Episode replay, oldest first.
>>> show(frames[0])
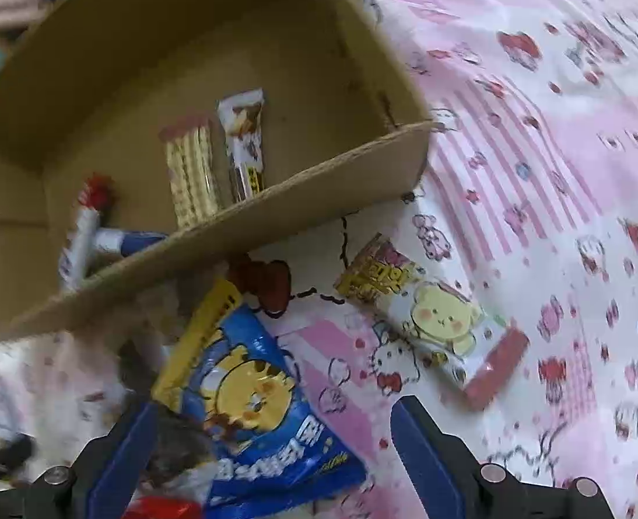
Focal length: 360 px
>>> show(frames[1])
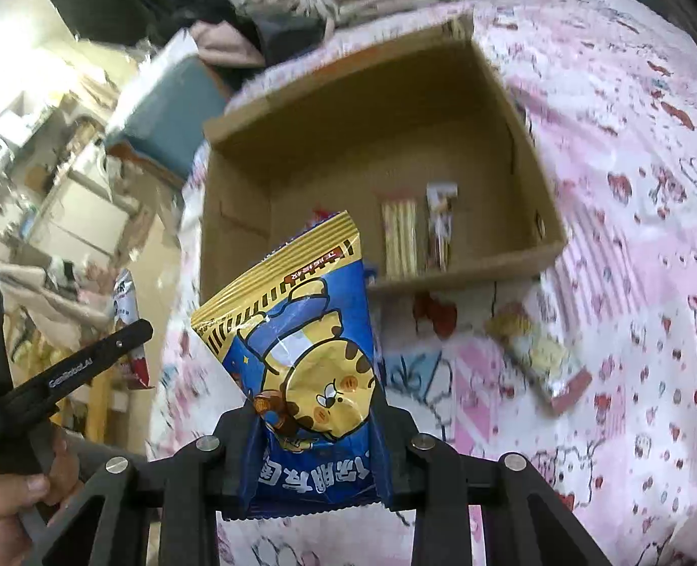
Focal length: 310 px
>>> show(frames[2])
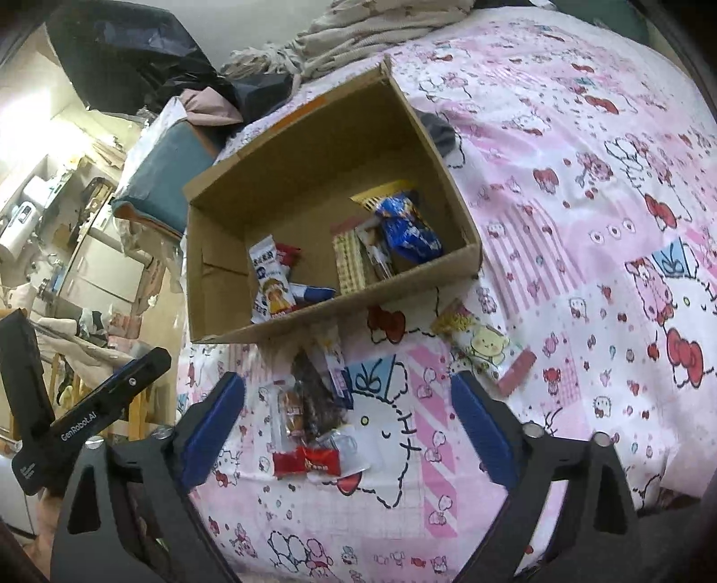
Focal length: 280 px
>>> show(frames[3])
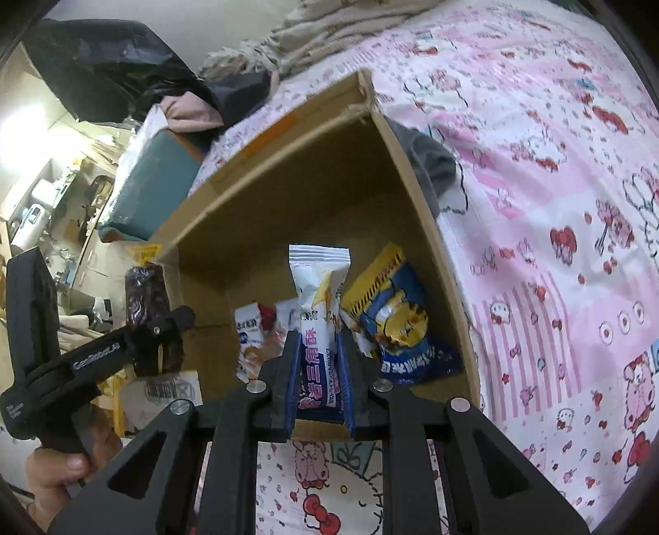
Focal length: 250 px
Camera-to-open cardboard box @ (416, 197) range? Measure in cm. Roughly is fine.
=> I'd say 11 cm.
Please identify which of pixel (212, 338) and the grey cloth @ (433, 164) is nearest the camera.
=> The nearer one is the grey cloth @ (433, 164).
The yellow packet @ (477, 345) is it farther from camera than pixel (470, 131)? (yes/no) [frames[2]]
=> No
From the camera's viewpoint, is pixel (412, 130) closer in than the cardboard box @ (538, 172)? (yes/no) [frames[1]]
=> No
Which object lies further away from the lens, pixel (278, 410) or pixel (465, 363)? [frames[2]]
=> Pixel (278, 410).
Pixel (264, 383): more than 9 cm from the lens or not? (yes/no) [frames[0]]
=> Yes
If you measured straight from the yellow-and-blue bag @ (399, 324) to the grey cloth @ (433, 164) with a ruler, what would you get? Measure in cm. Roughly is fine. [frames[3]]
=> Looks like 16 cm.
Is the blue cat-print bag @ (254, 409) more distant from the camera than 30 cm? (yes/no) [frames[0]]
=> No
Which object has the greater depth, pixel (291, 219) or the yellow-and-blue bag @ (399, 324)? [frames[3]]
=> I think pixel (291, 219).
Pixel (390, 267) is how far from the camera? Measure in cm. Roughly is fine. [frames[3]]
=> Around 18 cm.
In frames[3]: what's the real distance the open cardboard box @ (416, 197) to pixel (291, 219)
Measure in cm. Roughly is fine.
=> That's roughly 15 cm.
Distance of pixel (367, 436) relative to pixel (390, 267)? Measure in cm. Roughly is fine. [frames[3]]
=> It comes to 13 cm.
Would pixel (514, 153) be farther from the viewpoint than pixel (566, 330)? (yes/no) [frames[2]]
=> Yes
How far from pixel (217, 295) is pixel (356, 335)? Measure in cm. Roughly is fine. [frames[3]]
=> About 21 cm apart.
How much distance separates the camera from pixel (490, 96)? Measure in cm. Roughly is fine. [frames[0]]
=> It's about 18 cm away.
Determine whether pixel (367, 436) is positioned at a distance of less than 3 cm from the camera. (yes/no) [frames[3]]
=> No
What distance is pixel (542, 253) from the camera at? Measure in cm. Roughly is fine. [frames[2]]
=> Pixel (542, 253) sits about 19 cm away.
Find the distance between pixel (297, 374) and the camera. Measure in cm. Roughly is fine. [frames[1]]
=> About 9 cm.
